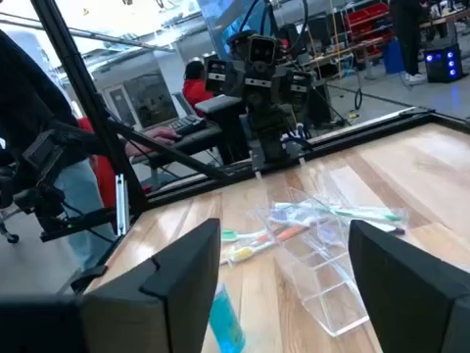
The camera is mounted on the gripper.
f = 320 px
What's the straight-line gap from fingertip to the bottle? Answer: approx 216mm
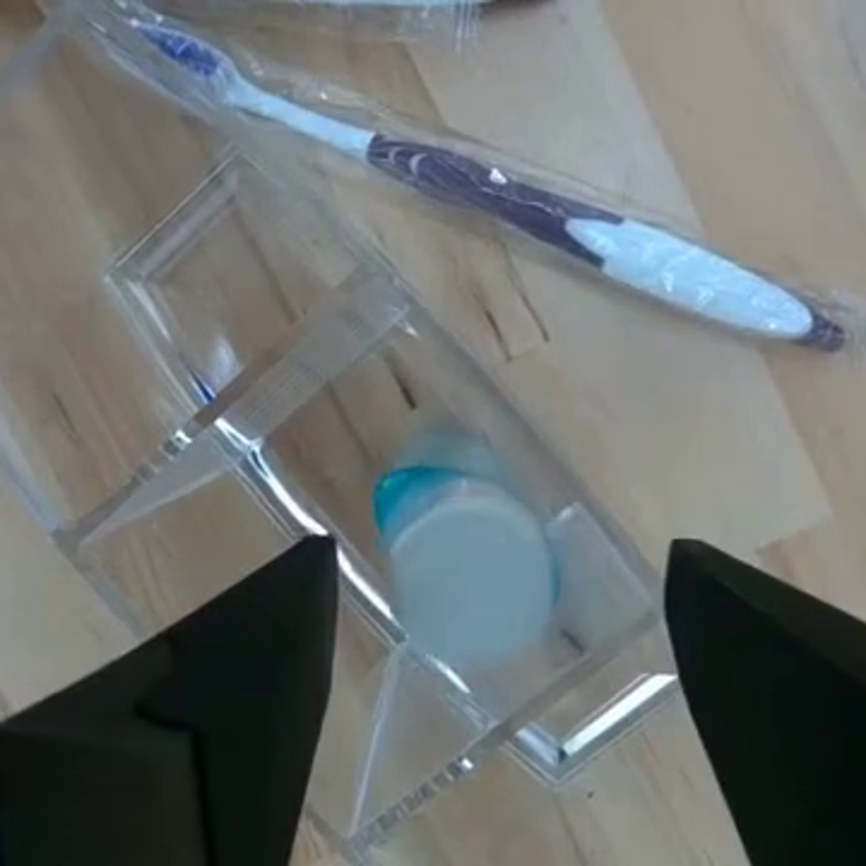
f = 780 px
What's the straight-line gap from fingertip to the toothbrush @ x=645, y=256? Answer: approx 100mm
